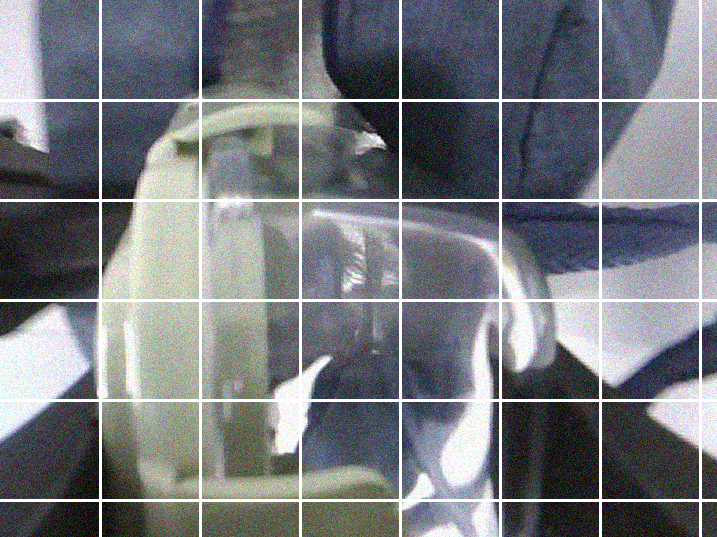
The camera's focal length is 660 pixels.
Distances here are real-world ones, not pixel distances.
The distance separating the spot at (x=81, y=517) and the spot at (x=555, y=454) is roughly six centimetres.
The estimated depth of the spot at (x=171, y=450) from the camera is seven centimetres.
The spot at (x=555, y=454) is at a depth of ten centimetres.
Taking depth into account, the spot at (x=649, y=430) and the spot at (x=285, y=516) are five centimetres apart.
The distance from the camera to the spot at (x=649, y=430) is nine centimetres.
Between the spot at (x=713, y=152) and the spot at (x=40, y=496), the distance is twenty-eight centimetres.
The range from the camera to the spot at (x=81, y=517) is eight centimetres.
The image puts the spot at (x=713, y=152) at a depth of twenty-seven centimetres.
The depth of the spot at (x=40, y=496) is seven centimetres.
